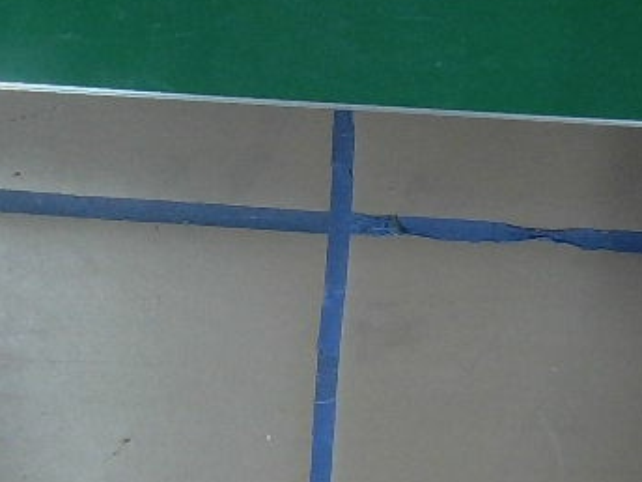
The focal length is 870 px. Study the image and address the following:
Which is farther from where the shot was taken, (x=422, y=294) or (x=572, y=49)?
(x=422, y=294)

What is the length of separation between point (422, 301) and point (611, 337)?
9.1 centimetres

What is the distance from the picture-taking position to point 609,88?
32.1cm

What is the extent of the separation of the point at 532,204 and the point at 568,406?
0.10 m

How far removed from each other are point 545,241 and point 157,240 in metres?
0.18

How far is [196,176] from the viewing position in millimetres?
399

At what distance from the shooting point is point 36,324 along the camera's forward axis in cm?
40.5

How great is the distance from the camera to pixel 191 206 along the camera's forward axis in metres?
0.40

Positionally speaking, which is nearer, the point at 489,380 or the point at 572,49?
the point at 572,49

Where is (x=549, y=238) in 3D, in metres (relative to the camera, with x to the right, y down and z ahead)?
(0.105, -0.001, 0.401)

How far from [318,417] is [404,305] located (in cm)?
6.7

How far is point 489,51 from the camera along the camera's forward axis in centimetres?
32.1

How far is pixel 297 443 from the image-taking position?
0.41 metres

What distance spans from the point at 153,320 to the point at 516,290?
0.556 feet

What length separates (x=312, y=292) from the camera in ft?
1.32

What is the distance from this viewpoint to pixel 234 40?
32.1 cm

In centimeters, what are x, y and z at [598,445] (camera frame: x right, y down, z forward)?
(13.3, 9.8, 40.9)

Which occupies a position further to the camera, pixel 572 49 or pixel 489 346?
pixel 489 346

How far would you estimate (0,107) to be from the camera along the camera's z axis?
39.7cm

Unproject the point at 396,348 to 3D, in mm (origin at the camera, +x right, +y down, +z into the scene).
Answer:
(36, 51, 406)

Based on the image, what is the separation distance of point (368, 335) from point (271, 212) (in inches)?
2.87
